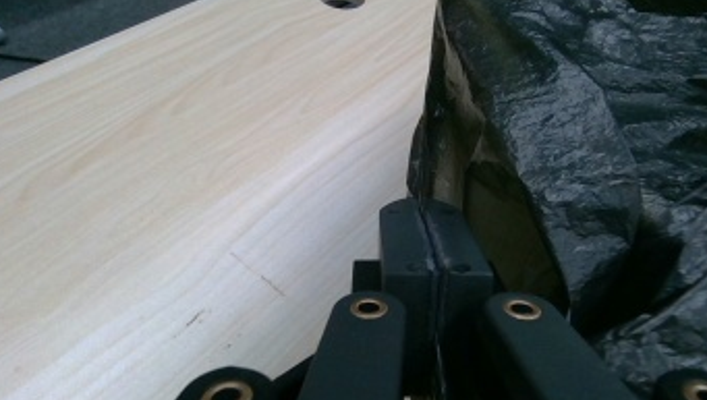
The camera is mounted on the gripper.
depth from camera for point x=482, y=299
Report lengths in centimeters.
8.0cm

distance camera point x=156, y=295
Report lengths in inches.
10.5in

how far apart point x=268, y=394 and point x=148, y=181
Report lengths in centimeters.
29.0cm

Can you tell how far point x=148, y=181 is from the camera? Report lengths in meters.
0.315m

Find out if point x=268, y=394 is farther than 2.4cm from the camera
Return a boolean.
True

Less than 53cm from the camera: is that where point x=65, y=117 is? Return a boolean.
True

